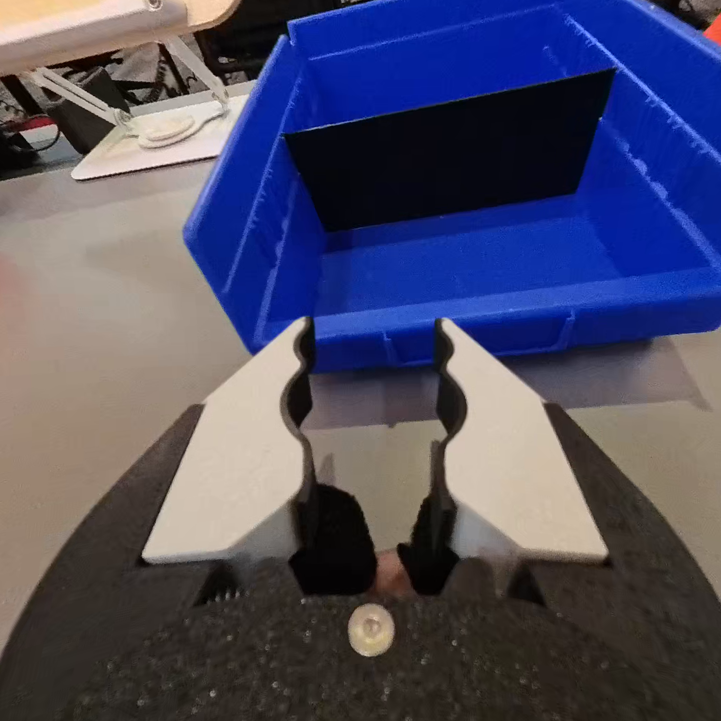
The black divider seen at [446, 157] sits 9.9 inches from the camera.
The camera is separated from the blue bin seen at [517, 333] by 6.4 inches.
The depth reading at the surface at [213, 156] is 17.4 inches.
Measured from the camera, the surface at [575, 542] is 2.4 inches away.
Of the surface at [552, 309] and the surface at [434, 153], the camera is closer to the surface at [552, 309].
